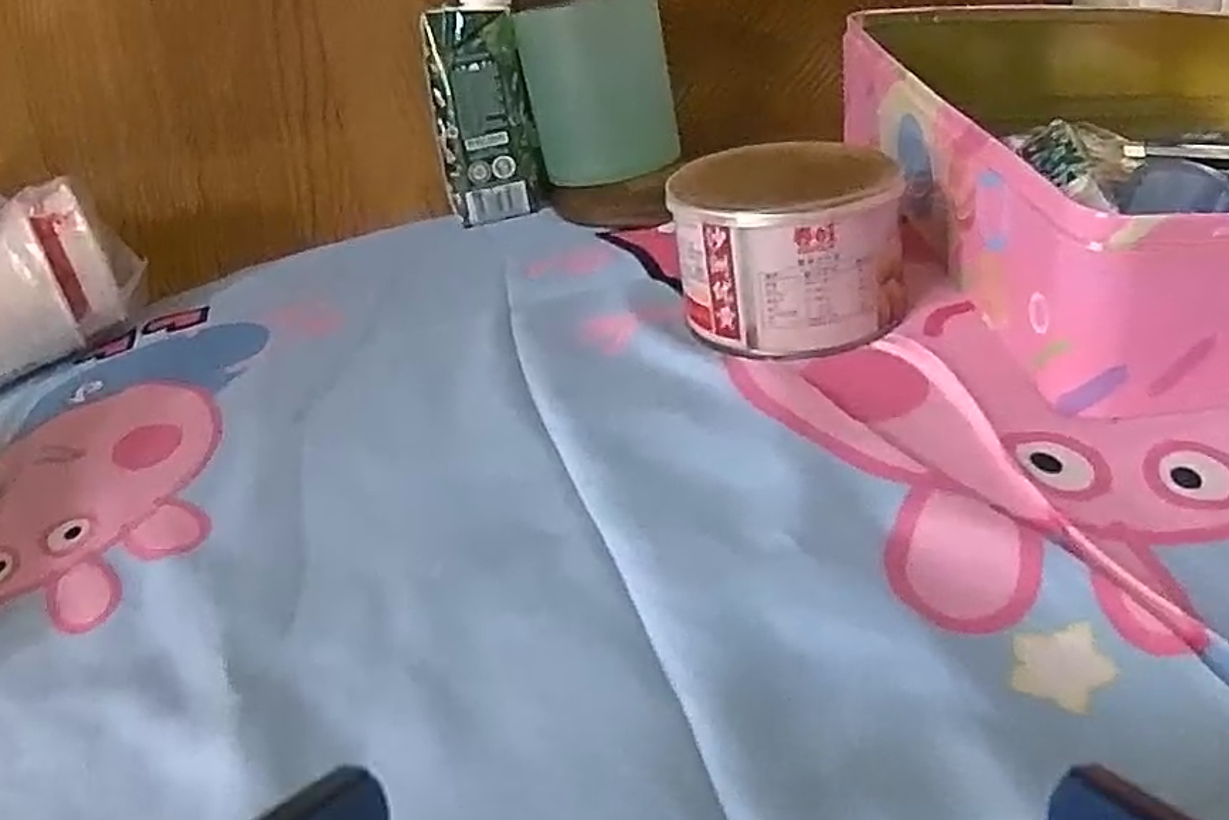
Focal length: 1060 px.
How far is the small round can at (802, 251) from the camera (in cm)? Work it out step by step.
Actual span ≈ 7.6 cm
Edges: (678, 251), (902, 251)
Apparent span = 902 − 678 = 224 px
Distance = focal length × actual span ÷ apparent span = 1060 × 7.6 ÷ 224 = 36.0 cm
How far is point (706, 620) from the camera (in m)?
0.254
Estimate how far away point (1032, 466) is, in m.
0.293
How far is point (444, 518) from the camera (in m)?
0.299
